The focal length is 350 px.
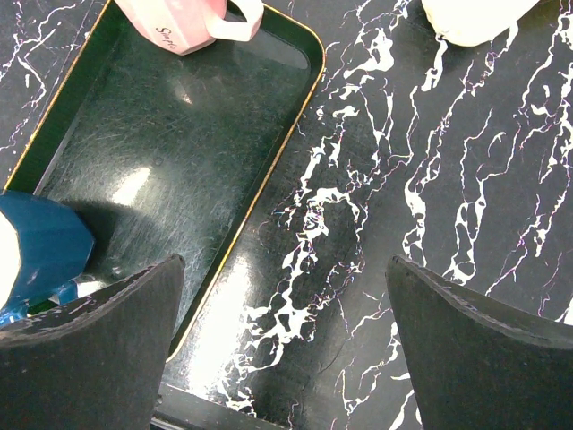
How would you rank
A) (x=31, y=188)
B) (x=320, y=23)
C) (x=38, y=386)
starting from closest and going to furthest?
(x=38, y=386) < (x=31, y=188) < (x=320, y=23)

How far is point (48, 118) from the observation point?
0.916ft

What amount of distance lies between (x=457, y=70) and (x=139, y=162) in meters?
0.30

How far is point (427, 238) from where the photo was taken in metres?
0.32

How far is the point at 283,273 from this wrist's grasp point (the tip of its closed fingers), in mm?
166

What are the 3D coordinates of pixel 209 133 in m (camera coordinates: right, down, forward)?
(-0.071, -0.074, 0.307)

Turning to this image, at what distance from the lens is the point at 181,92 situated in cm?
30.6

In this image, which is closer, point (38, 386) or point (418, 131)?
point (38, 386)

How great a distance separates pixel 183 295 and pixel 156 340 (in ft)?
0.64

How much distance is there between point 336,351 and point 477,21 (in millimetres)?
304

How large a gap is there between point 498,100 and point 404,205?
136mm

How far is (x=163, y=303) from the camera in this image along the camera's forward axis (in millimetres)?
123

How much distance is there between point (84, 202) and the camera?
299 millimetres

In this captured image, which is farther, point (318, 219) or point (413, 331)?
point (318, 219)

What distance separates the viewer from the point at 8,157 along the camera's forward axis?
29.7 cm

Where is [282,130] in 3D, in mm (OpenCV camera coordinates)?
(-7, -78, 310)

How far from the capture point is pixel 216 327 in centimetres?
30.8

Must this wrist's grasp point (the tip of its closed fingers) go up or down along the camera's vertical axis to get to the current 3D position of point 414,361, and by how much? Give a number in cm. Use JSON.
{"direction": "down", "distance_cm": 2.8}

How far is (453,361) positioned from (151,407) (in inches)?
3.70

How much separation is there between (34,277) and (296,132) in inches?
8.74

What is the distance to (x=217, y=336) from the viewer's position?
0.31 metres

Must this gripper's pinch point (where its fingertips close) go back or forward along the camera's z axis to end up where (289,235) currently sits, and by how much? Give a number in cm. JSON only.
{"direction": "forward", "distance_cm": 16.4}

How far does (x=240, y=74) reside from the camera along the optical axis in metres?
0.31

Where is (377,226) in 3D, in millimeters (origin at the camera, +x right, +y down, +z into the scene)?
(79, 7, 319)

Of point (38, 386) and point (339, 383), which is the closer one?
point (38, 386)

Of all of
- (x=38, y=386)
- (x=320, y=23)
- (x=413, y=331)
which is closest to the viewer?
(x=38, y=386)

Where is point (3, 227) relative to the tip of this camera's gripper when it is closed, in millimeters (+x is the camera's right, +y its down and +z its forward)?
(-152, -15, 36)
